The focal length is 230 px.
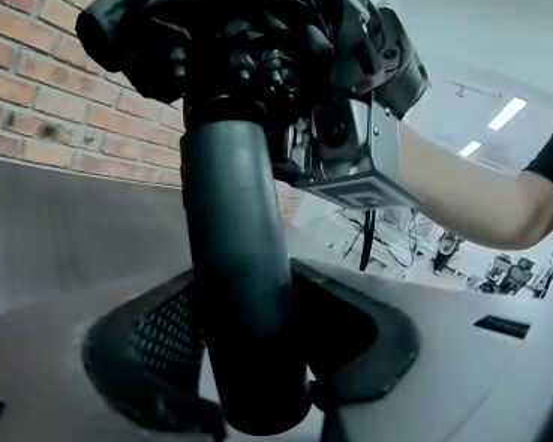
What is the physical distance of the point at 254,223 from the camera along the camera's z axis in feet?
0.271

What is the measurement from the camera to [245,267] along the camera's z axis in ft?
0.268

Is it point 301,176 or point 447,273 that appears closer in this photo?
point 301,176

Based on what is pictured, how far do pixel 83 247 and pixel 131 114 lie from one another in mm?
355

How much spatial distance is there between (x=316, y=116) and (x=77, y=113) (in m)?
0.541

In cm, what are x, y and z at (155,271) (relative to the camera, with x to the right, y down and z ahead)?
(-19.8, 9.4, 35.9)

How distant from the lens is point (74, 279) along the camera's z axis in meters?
0.245

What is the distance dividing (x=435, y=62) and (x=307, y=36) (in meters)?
2.029

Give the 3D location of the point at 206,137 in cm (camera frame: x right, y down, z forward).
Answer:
(-2.5, -2.9, 7.4)

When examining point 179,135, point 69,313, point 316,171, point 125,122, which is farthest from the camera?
point 179,135

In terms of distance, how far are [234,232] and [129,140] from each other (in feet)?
1.918

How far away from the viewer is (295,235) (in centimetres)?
88.6

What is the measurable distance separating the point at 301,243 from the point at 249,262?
0.772m

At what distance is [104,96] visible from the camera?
0.374 m

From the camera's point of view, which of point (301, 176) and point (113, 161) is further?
point (113, 161)

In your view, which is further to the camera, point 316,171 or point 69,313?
point 69,313

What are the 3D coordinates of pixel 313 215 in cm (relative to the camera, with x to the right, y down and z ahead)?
(27.4, -3.9, 168.4)

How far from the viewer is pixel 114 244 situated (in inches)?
13.58

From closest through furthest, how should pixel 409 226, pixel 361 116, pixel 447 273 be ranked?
pixel 361 116 → pixel 409 226 → pixel 447 273

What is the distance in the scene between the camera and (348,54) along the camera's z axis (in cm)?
9.8

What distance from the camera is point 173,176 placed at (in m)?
0.670

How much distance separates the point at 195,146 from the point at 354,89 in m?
0.093

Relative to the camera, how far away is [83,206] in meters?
0.363
